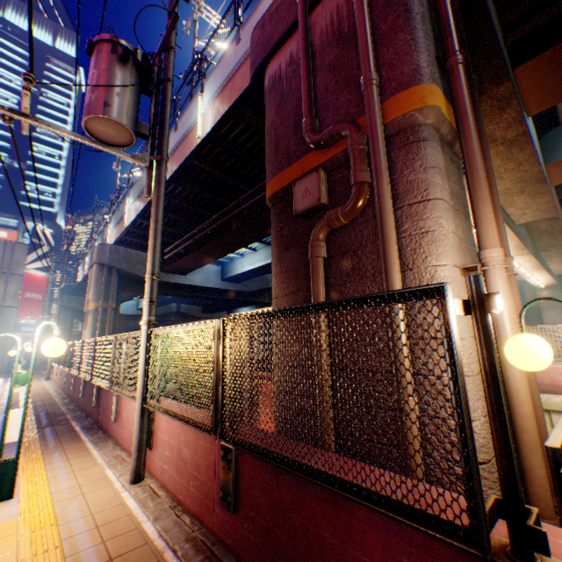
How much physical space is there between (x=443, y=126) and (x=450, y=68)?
0.75m

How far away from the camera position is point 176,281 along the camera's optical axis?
22922mm

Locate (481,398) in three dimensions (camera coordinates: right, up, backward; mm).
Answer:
(2099, -1226, -2939)

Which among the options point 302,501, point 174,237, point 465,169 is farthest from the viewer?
point 174,237

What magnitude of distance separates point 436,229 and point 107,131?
17.8ft

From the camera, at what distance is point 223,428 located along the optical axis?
275 cm

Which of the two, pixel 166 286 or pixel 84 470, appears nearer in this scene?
pixel 84 470

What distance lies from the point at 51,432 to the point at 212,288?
18.9 m

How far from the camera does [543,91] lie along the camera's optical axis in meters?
6.86

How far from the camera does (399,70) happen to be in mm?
3678

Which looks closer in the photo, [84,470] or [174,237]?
[84,470]

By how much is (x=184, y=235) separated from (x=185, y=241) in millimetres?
678

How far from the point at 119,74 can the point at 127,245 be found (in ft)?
60.1

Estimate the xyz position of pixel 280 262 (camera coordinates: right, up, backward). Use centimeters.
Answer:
(-1, 32, -503)

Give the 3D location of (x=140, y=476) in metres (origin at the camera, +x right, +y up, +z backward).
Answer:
(-2.09, -2.90, -4.17)

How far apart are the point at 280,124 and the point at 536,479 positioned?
20.1 feet

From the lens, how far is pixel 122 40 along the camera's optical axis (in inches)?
191

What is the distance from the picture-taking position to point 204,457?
10.8 feet

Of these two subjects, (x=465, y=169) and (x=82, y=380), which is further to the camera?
(x=82, y=380)

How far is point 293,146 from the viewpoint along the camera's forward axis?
5070mm

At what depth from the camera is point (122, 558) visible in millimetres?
2707

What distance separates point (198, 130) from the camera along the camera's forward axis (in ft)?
33.7

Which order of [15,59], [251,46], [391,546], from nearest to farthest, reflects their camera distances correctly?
[391,546] → [251,46] → [15,59]
